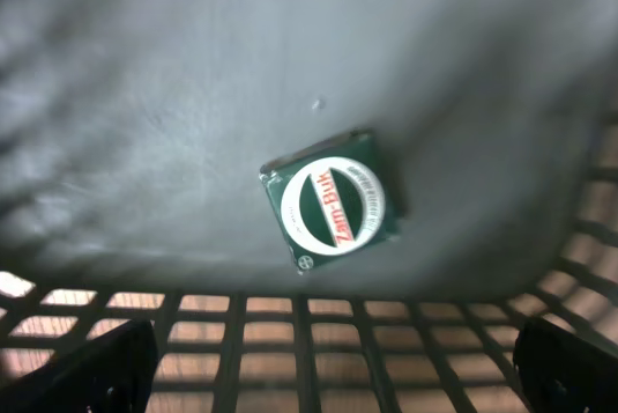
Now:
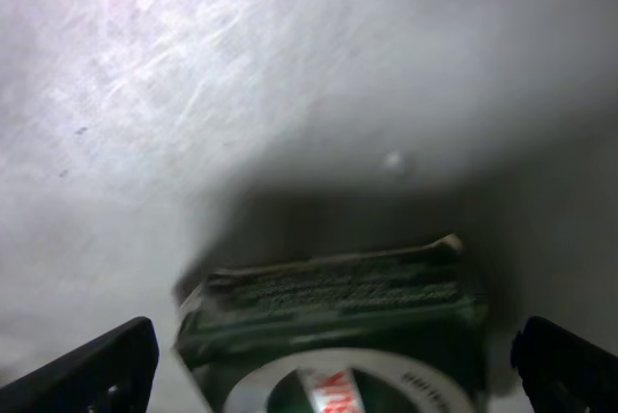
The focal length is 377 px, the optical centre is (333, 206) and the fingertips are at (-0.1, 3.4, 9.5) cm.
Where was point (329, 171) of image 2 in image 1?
[294, 114]
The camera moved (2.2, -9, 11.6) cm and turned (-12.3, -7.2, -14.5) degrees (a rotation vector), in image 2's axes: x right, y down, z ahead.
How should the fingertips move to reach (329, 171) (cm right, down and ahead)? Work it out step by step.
In image 1: (294, 114)
Lens distortion: small
Corrected for the turn = (294, 114) rotated by (12.3, 7.2, 14.5) degrees = (377, 22)
Shift in y = 22 − 171 = -149 px
Pixels from centre = 22 − 206 = -184 px
Depth = (focal length × move down − pixels from centre × move ahead) ÷ shift = (377 × (-9) − (-184) × 11.6) ÷ (-149) = (-3393 − (-2134.4)) ÷ (-149) = -1258.6 ÷ (-149) = 8.4 cm
Right of the camera = (x − centre x) × depth ÷ focal length = (329 − 333) × 8.4 ÷ 377 = -0.1 cm
Down from the camera = (y − centre y) × depth ÷ focal length = (171 − 206) × 8.4 ÷ 377 = -0.8 cm
From the fingertips = (right, down, depth) − fingertips = (-0.1, -0.8, 8.4) − (-0.1, 3.4, 9.5) = (0.0, -4.2, -1.1) cm
Between the fingers? no
